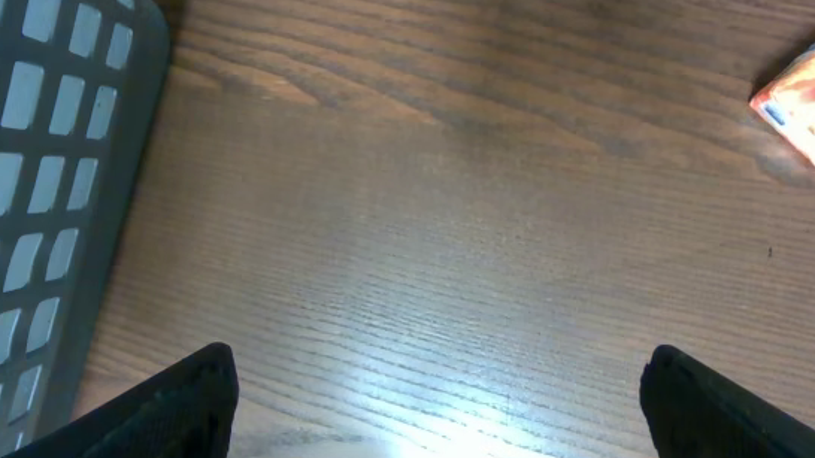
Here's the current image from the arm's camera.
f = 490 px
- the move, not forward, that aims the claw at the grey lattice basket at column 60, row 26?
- 6.1 inches to the left and 2.0 inches up
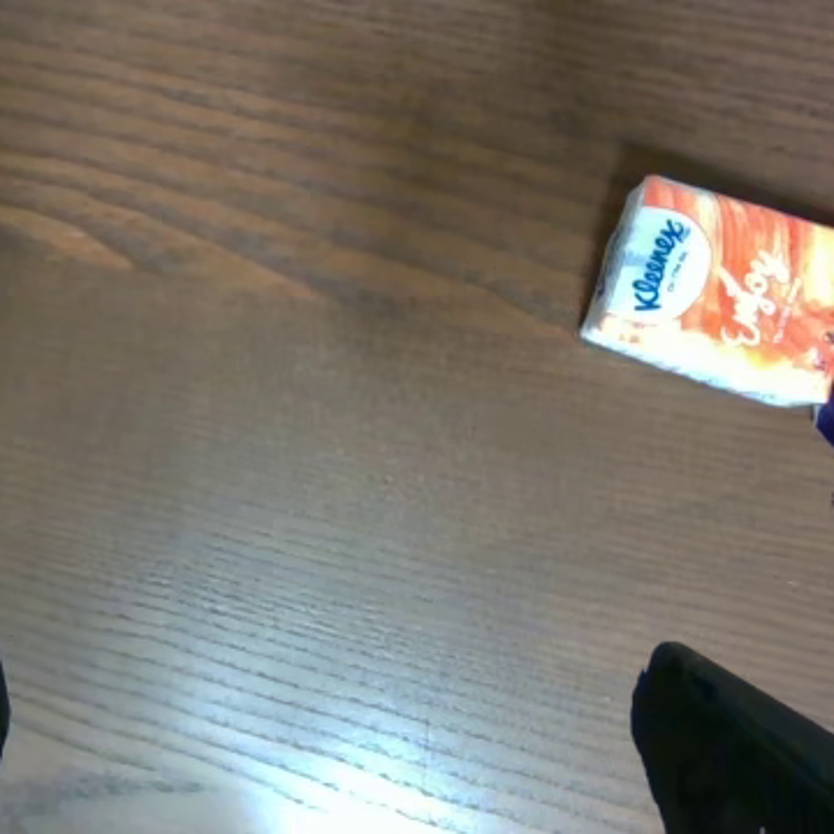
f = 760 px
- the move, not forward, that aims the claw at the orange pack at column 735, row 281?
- 5.1 inches to the right and 0.4 inches up
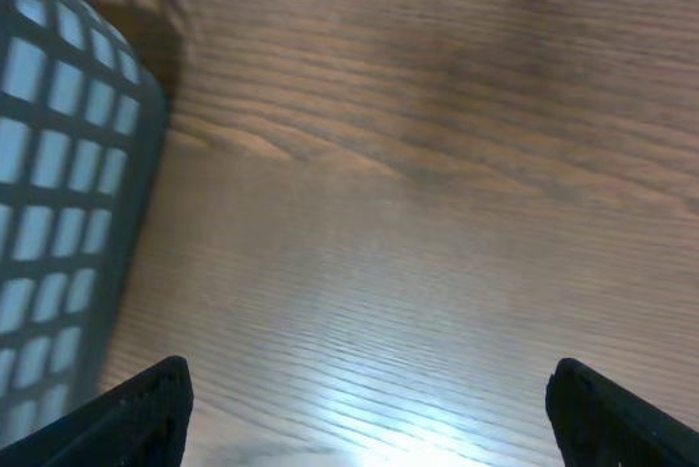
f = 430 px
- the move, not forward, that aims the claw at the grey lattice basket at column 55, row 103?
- 5.7 inches to the left and 1.6 inches up
